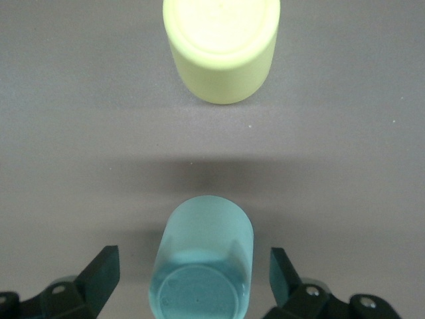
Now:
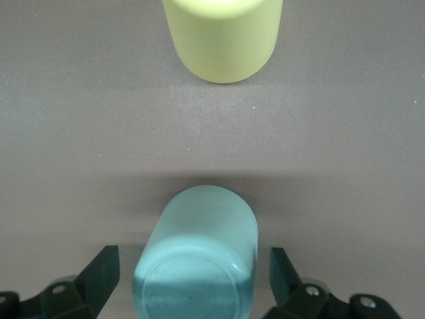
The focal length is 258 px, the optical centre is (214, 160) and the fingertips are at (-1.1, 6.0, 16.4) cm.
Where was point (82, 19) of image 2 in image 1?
[91, 44]
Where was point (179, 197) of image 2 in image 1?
[184, 206]
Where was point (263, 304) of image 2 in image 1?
[263, 299]
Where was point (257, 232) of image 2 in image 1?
[253, 237]
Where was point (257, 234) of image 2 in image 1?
[253, 238]
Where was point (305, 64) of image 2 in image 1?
[296, 87]
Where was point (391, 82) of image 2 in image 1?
[373, 103]
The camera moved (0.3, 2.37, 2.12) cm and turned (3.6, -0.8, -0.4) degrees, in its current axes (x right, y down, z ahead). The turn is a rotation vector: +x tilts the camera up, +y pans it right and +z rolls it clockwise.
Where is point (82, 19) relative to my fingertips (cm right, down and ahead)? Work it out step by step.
In image 1: (91, 44)
Lens distortion: small
With the camera's turn undone = (91, 44) rotated by (-3.6, 0.8, 0.4) degrees = (99, 63)
Disparity in y = 63 - 19 = 44 px
Pixels from centre = 63 - 160 = -97 px
Depth = (focal length · move down - pixels from centre · move ahead) / disparity = (258 · 2.37 - (-97) · 2.12) / 44 = (611.46 - (-205.64)) / 44 = 817.1 / 44 = 18.6 cm
Right of the camera ≈ -9.7 cm
Down from the camera ≈ -10.3 cm
Offset = (right, down, depth) - fingertips = (-9.7, -10.3, 18.6) - (-1.1, 6.0, 16.4) = (-8.6, -16.3, 2.2) cm
Between the fingers? no
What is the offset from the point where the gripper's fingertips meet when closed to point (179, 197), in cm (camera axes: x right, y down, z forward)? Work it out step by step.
In image 1: (184, 206)
Lens distortion: small
With the camera's turn undone = (184, 206) rotated by (-3.6, 0.8, 0.4) degrees = (187, 223)
Disparity in y = 223 - 197 = 26 px
Pixels from centre = 223 - 160 = 63 px
Depth = (focal length · move down - pixels from centre · move ahead) / disparity = (258 · 2.37 - 63 · 2.12) / 26 = (611.46 - 133.56) / 26 = 477.9 / 26 = 18.4 cm
Right of the camera = (x - centre x) · depth / focal length = (179 - 214) · 18.4 / 258 = -2.5 cm
Down from the camera = (y - centre y) · depth / focal length = (197 - 160) · 18.4 / 258 = 2.6 cm
Offset = (right, down, depth) - fingertips = (-2.5, 2.6, 18.4) - (-1.1, 6.0, 16.4) = (-1.4, -3.4, 2.0) cm
Between the fingers? no
